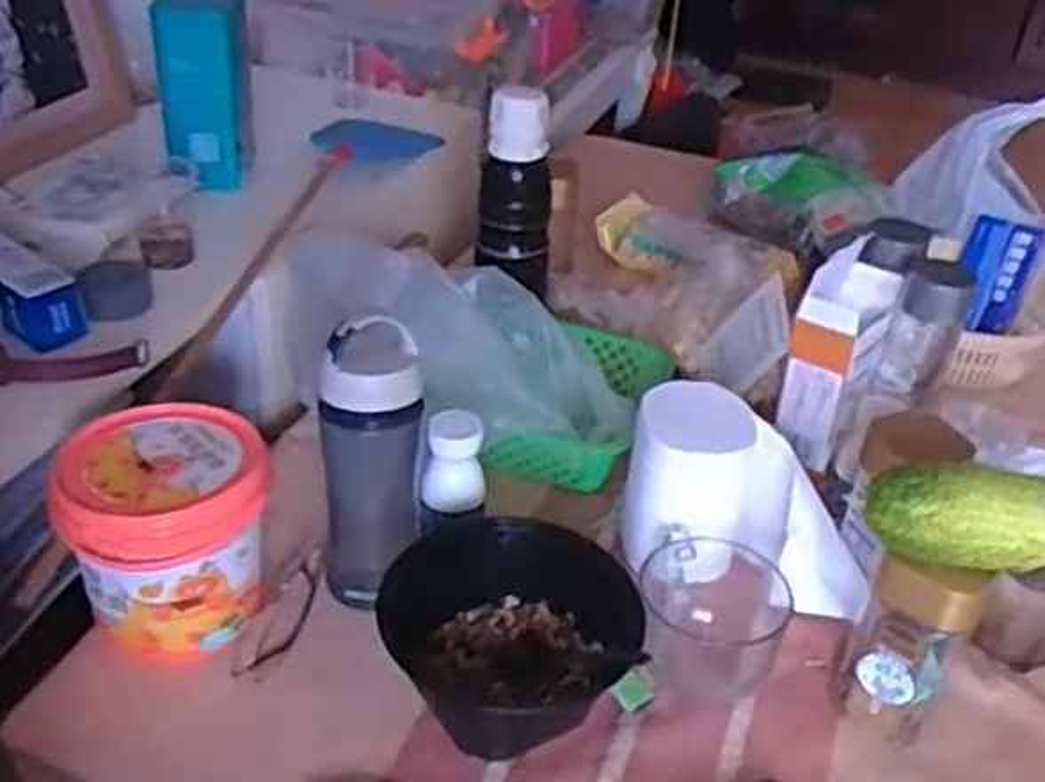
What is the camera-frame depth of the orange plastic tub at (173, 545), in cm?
74.9
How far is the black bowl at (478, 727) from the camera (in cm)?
73.6
